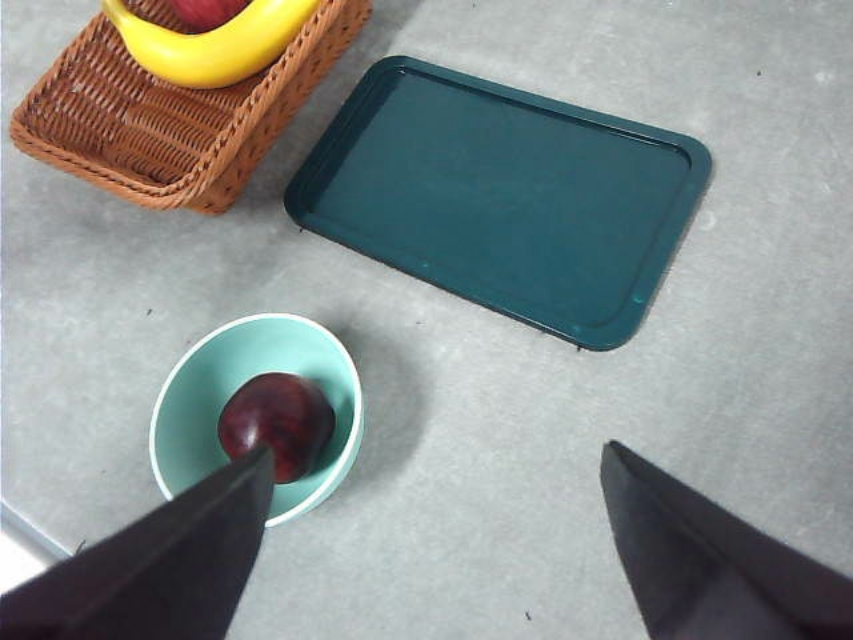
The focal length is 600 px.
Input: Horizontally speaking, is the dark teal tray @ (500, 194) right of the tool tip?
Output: yes
